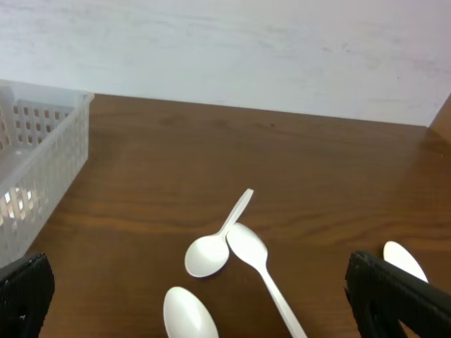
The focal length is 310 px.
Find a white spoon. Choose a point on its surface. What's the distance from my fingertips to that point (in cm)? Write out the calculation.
Where the fingertips would meet: at (192, 277), depth ≈ 9.5 cm
White spoon: at (188, 322), depth ≈ 24.4 cm
Ahead = object depth − fingertip depth = 24.4 − 9.5 = 14.9 cm
Right of the fingertips ≈ -0.3 cm
Down from the fingertips ≈ 9.0 cm
Distance = √(ahead² + right² + down²) = √(14.9² + (-0.3)² + 9.0²) = 17.4 cm
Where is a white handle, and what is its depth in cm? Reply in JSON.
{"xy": [294, 322], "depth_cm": 26.1}
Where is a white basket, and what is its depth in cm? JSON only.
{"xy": [6, 140], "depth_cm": 40.6}
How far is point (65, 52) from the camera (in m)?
0.562
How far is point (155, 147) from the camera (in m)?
0.468
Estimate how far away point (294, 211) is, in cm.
38.3
